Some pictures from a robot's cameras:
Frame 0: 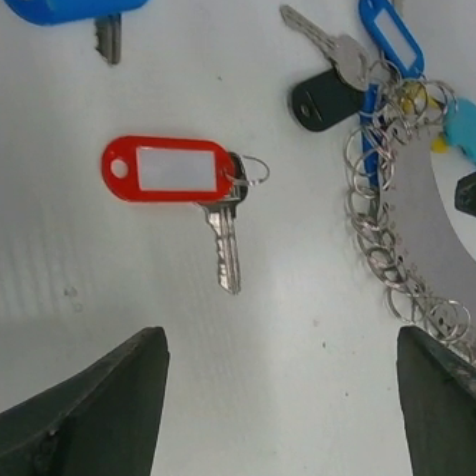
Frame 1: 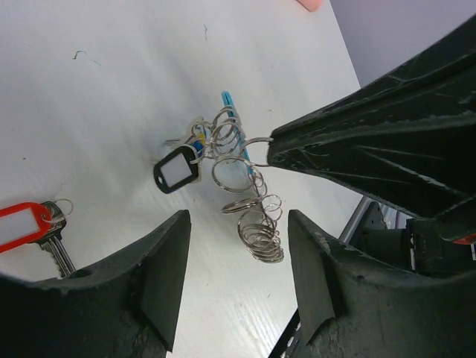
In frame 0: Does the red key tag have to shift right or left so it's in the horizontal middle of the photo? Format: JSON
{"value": "right"}
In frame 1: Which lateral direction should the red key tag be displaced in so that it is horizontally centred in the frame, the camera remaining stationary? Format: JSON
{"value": "right"}
